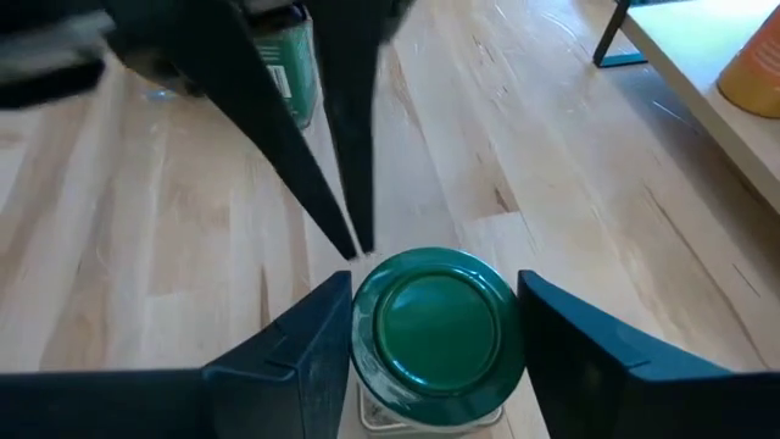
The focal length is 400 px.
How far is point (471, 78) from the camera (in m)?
0.291
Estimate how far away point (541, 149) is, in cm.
25.9
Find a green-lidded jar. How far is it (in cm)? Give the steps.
Location: (436, 340)
Edges: (352, 339), (521, 339)
Size in the image = 521 − 352 = 169 px
Actual size ≈ 3.9 cm
Distance = focal length × actual size / size in the image = 400 × 3.9 / 169 = 9.2 cm
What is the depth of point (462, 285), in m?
0.097
